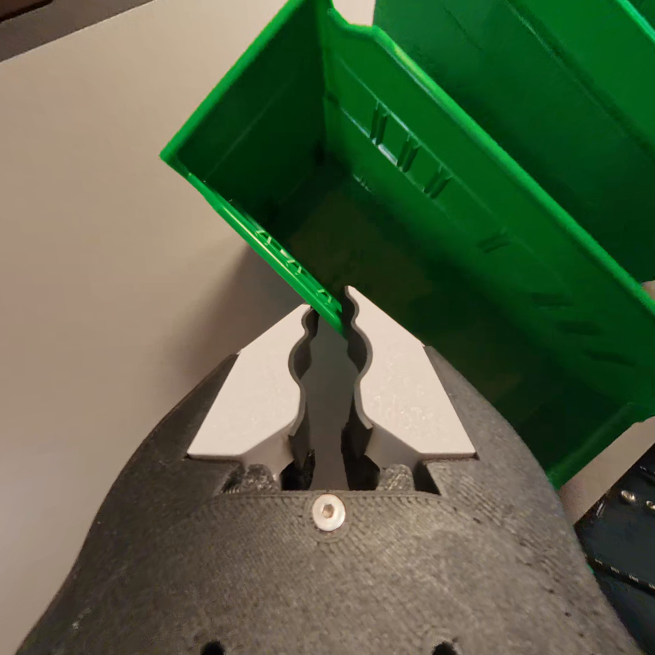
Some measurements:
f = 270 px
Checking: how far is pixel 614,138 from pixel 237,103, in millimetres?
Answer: 208
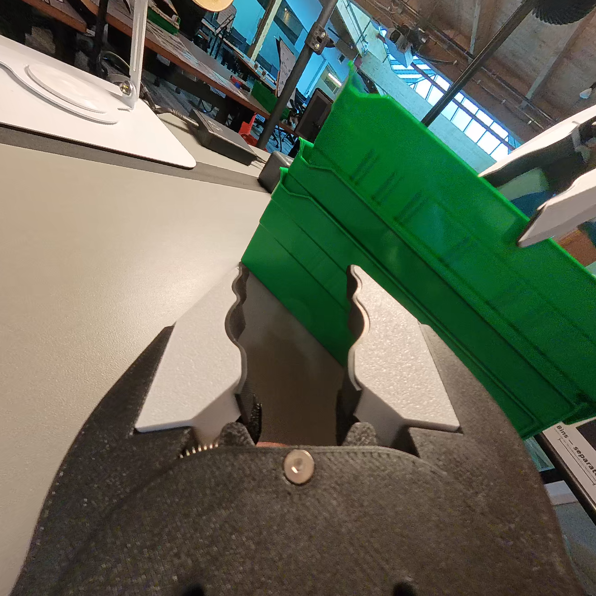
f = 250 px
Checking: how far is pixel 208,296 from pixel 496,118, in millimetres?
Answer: 6902
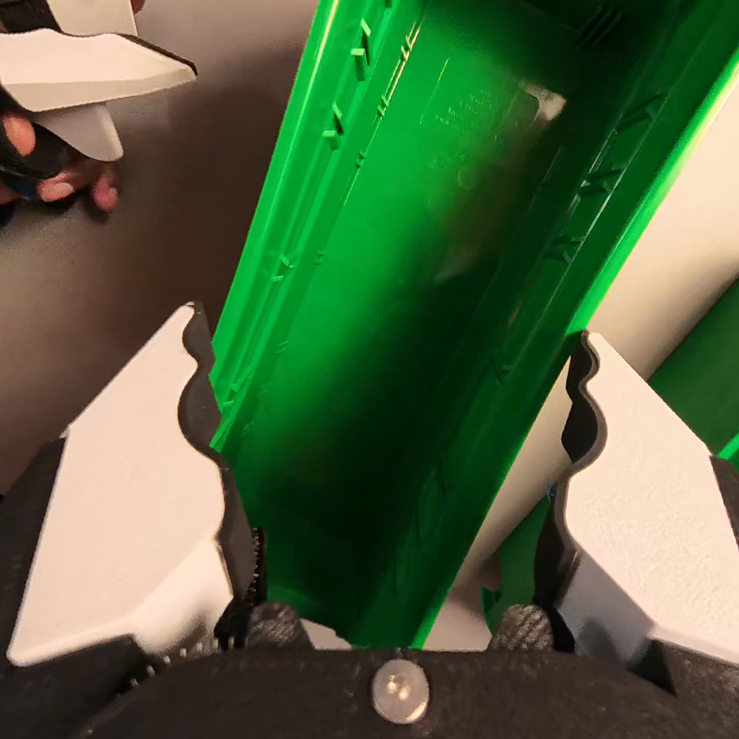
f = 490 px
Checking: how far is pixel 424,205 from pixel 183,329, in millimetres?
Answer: 131
